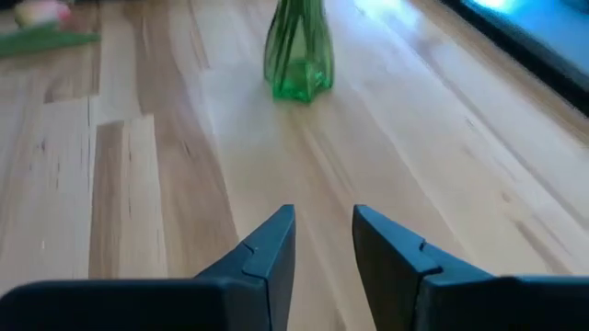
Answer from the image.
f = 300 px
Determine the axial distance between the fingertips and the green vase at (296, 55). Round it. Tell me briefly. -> Around 16cm to go.
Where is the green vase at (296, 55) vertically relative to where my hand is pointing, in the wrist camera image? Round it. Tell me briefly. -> Go 5cm up.
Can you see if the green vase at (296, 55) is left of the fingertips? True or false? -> true
